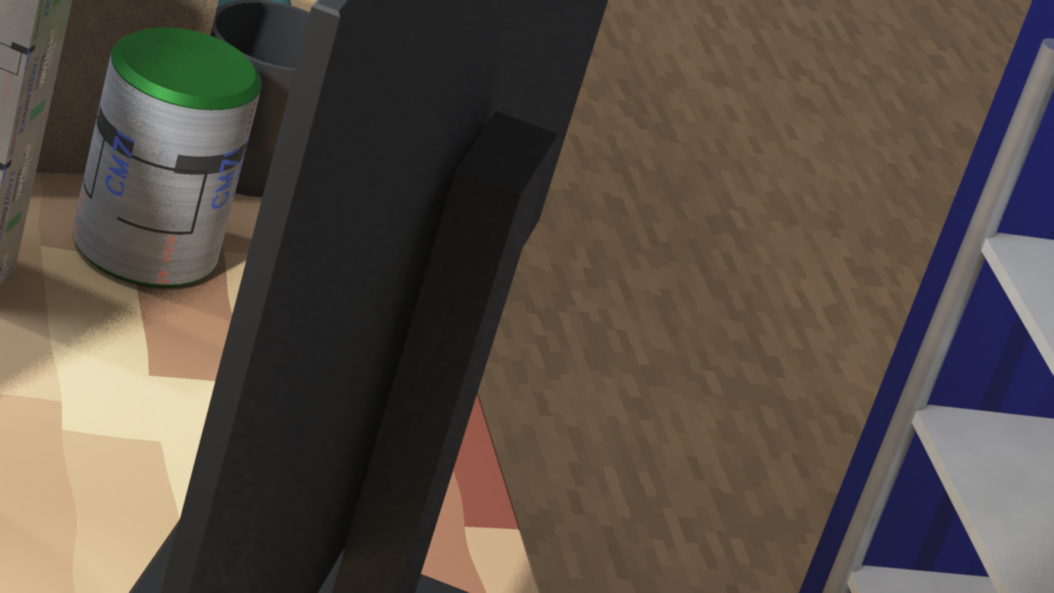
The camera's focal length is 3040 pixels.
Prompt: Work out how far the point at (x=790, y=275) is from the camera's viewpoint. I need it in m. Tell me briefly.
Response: The point at (x=790, y=275) sits about 3.67 metres away.

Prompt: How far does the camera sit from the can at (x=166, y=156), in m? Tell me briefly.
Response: The camera is 1.45 metres from the can at (x=166, y=156).

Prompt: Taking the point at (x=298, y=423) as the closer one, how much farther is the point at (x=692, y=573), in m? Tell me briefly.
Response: The point at (x=692, y=573) sits 2.13 metres further back.

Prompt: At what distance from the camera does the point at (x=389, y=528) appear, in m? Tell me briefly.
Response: Approximately 1.17 metres.

